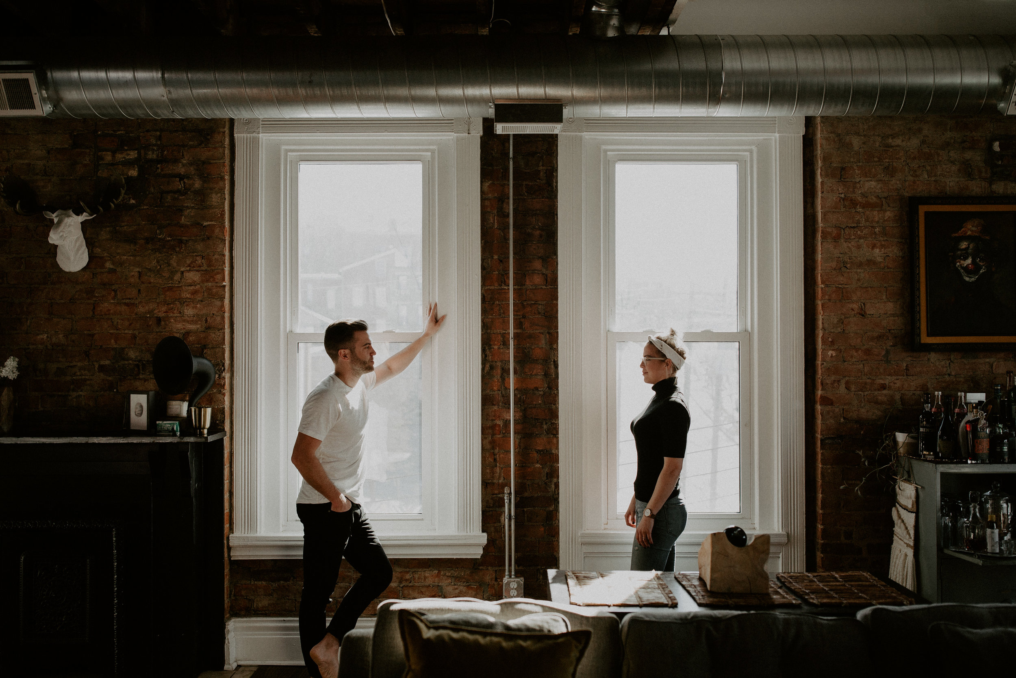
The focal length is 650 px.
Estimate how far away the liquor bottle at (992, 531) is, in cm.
298.8
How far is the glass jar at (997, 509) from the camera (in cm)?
303.5
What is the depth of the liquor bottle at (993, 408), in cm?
336.5
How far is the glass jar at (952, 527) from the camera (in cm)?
306.8
